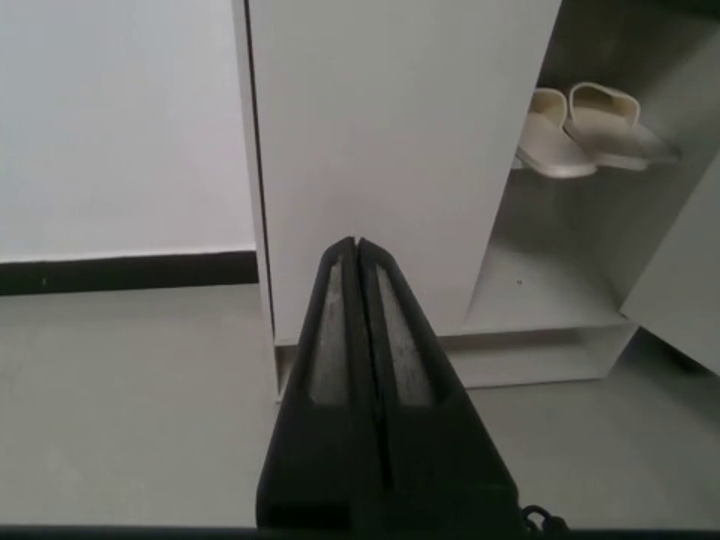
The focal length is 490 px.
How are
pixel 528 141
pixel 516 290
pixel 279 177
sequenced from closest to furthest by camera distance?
1. pixel 279 177
2. pixel 528 141
3. pixel 516 290

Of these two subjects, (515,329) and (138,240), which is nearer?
(515,329)

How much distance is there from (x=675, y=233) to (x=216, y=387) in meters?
0.63

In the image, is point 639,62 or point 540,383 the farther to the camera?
point 540,383

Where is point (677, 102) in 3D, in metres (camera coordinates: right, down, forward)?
(0.367, -0.195, 0.610)

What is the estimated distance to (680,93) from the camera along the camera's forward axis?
0.60 m

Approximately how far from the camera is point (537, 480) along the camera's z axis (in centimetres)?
67.3

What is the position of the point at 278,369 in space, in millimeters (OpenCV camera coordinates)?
(-117, 141, 691)

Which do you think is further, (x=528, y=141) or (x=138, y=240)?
(x=138, y=240)

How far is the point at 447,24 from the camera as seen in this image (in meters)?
0.39

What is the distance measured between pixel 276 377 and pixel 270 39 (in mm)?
437

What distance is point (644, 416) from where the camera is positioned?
2.510 feet

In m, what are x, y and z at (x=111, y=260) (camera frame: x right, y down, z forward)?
(-0.422, -0.017, 0.805)

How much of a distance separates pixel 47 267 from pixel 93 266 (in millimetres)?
77

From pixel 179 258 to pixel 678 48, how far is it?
2.454ft

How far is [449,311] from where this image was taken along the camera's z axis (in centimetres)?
62.7

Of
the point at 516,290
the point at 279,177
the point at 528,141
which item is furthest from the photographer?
the point at 516,290

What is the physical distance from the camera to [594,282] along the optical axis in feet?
2.45

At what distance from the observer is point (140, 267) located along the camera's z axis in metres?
0.82

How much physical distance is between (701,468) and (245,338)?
2.218 feet

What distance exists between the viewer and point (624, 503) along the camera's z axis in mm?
664

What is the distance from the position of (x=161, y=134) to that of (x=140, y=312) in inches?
12.16

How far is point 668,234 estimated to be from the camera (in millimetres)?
610
